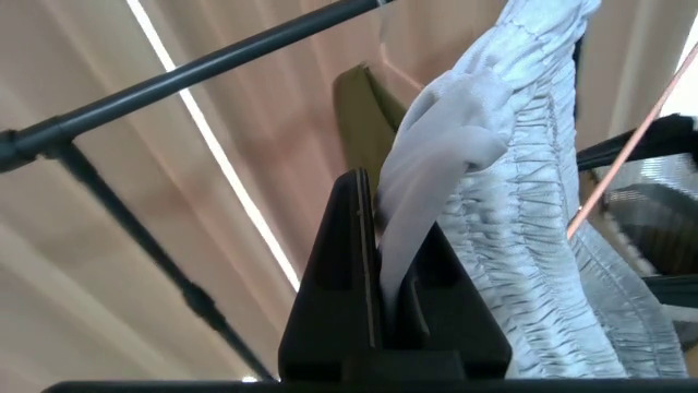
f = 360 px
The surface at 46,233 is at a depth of 60 centimeters.
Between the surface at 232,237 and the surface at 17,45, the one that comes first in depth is the surface at 17,45.
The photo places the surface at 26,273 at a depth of 64 centimeters.
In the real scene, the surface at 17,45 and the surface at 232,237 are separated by 45 centimeters, point to point.
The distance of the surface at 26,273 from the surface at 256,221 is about 41 centimeters.
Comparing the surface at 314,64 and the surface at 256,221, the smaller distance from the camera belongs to the surface at 314,64.
